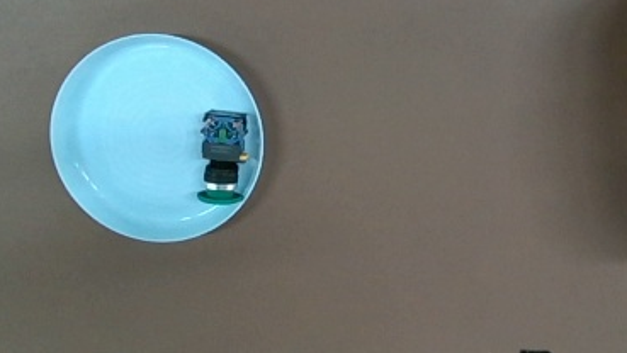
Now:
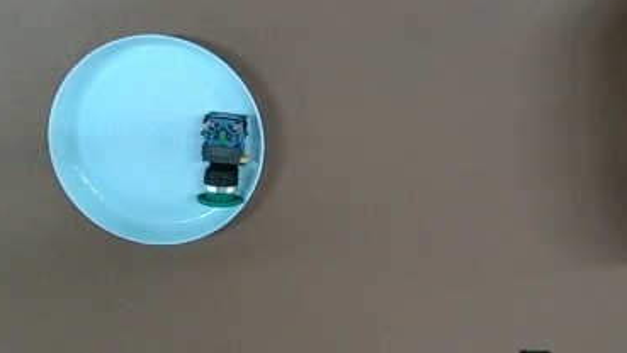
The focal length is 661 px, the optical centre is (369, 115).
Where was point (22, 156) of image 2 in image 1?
[25, 155]
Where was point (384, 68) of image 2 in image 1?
[382, 67]
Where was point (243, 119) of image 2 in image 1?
[243, 117]
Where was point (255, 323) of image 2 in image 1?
[255, 320]
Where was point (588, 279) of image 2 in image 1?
[585, 275]
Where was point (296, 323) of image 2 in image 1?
[296, 319]
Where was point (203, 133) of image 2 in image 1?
[203, 131]
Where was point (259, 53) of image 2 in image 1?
[258, 52]
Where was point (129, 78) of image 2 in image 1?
[130, 77]
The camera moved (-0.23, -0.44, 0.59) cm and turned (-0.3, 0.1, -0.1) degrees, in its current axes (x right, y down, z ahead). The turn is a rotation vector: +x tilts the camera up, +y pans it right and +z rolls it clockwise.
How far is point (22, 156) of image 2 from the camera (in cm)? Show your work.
Match in image 1: (25, 155)
Lens distortion: small
With the camera's turn undone = (25, 155) rotated by (0.3, -0.1, 0.1) degrees = (24, 151)
Disparity in y = 151 − 156 = -5 px, too small to triangulate
Depth by eye ≈ 58.4 cm
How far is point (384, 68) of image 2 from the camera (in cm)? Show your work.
Match in image 1: (382, 67)
Lens distortion: small
With the camera's turn undone = (382, 67) rotated by (0.3, -0.1, 0.1) degrees = (381, 64)
Disparity in y = 64 − 68 = -4 px, too small to triangulate
Depth by eye ≈ 57.1 cm
